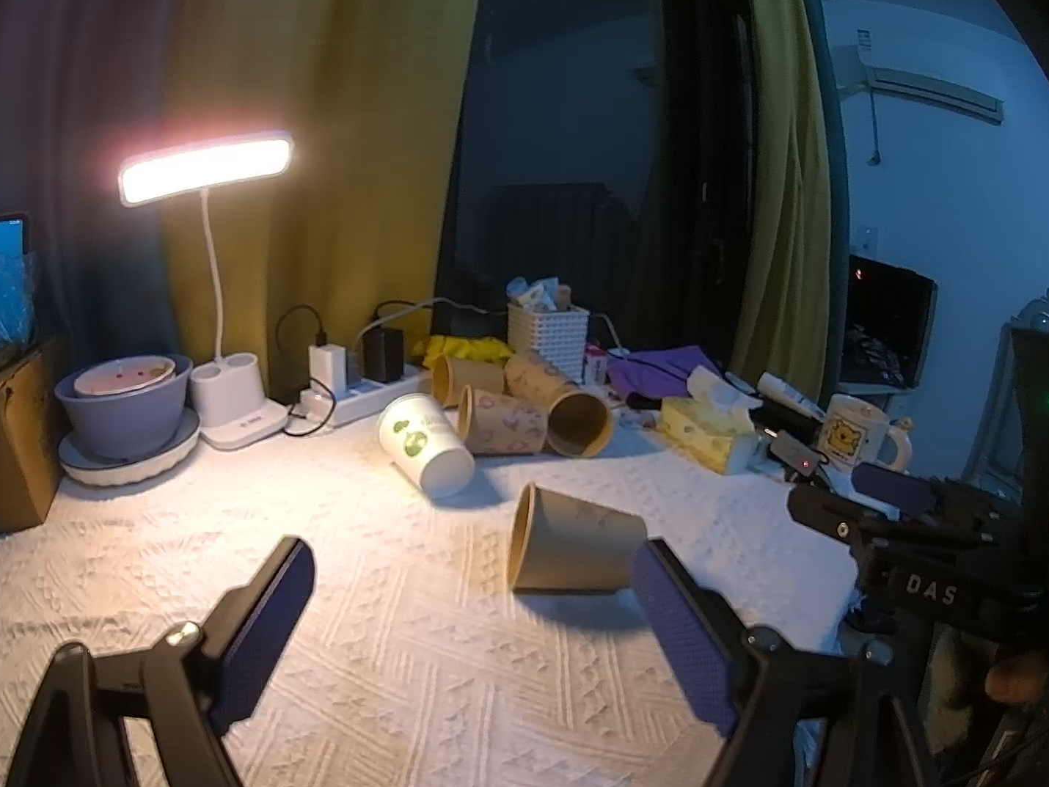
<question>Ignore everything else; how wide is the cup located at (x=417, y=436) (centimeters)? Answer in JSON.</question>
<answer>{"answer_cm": 5.9}</answer>
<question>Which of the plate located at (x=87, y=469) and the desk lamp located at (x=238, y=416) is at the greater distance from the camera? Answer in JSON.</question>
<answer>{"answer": "desk lamp"}</answer>
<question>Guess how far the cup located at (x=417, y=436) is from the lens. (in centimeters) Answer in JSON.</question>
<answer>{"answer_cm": 38.1}</answer>
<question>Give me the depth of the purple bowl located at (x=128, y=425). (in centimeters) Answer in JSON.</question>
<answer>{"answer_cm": 33.5}</answer>
